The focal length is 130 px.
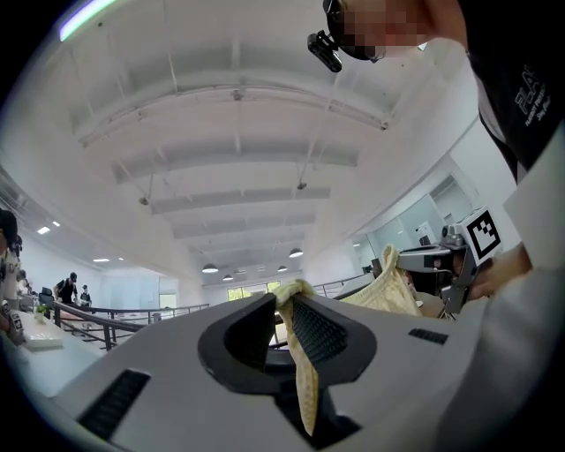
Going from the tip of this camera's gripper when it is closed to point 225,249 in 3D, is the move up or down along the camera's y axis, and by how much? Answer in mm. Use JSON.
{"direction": "down", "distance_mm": 1010}

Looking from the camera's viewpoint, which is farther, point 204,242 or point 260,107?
point 204,242

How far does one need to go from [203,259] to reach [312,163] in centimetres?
672.3

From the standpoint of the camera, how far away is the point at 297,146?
269.0 cm

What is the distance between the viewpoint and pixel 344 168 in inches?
127.57

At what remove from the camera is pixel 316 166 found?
9.994 ft

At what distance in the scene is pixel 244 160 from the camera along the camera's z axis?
256.6cm

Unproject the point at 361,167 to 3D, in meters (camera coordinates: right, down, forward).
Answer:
(2.097, -1.573, 3.054)

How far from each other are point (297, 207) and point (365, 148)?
2.940m

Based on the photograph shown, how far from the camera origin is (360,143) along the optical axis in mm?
2669

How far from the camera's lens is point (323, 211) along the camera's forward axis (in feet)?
17.333

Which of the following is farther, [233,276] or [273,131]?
[233,276]

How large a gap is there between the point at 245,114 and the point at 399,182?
127.26 inches

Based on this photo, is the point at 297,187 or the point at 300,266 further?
the point at 300,266

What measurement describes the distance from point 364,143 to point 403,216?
292.8cm

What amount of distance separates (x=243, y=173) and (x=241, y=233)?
2.898m

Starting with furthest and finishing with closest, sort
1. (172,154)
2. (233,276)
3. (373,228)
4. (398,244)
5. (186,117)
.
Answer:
(233,276) → (373,228) → (398,244) → (172,154) → (186,117)

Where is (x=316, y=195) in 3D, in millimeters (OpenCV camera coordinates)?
(1165, -1057, 4377)

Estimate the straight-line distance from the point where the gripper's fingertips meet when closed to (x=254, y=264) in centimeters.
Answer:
773.5

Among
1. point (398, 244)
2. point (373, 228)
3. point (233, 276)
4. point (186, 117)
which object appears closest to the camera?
point (186, 117)

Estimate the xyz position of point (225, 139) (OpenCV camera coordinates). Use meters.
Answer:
(-1.083, -1.684, 2.178)

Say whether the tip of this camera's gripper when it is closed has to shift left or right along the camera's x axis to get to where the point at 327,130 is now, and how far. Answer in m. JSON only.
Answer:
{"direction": "right", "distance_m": 0.921}

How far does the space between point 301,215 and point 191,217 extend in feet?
14.085

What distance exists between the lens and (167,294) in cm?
441.4

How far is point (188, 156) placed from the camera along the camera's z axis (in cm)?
223.8

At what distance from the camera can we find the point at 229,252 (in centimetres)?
631.9

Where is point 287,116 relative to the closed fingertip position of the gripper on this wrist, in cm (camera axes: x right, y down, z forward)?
(8.7, -206.0, 189.9)
